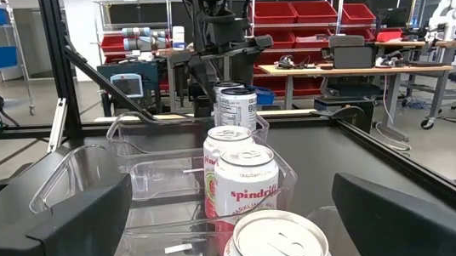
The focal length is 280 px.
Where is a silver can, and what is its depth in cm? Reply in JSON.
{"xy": [276, 255], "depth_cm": 15.6}
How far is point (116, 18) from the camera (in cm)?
348.0
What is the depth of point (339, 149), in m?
0.61
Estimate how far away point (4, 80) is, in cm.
432.1
